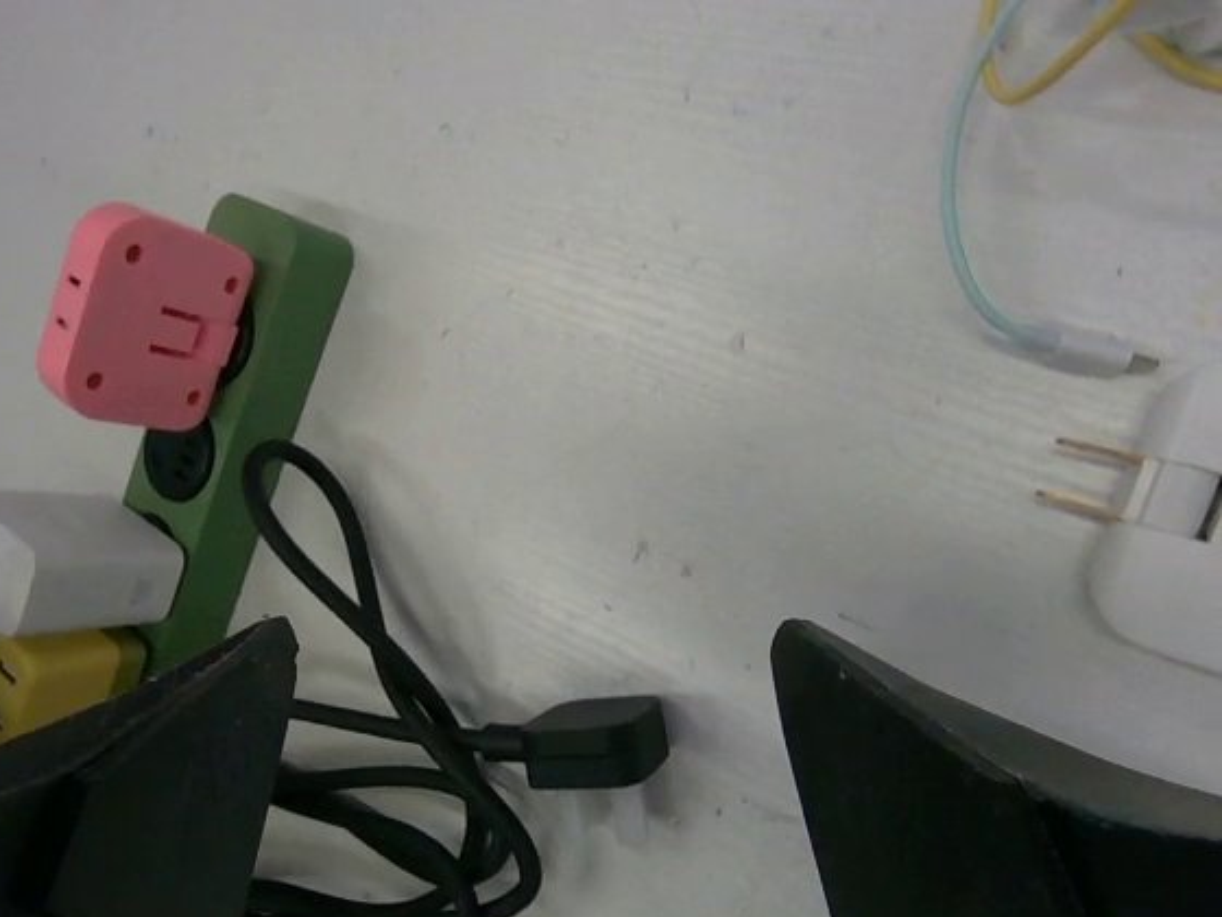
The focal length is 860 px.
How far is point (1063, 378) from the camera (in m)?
0.20
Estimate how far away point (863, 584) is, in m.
0.22
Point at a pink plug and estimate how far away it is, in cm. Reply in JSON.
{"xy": [153, 289], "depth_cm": 25.3}
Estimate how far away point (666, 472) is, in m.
0.25
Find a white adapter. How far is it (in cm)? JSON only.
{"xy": [55, 562], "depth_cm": 26.0}
